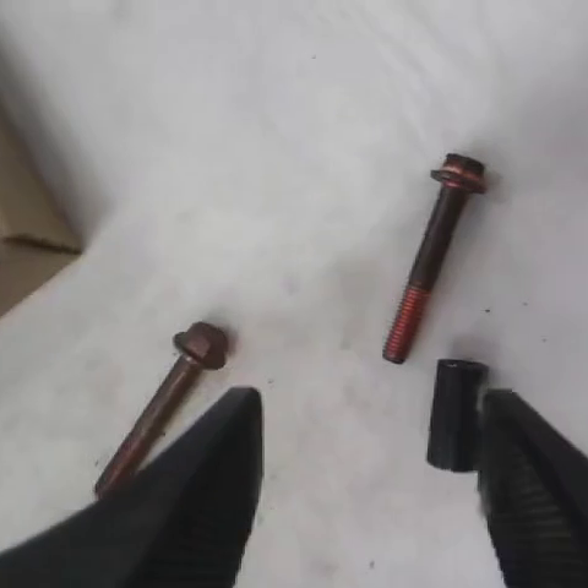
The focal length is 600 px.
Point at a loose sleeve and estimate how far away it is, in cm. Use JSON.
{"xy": [457, 413], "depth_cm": 19.7}
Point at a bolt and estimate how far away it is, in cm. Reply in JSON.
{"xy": [430, 257], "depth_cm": 20.6}
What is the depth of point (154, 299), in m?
0.230
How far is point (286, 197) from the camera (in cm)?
22.5
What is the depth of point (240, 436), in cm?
9.9
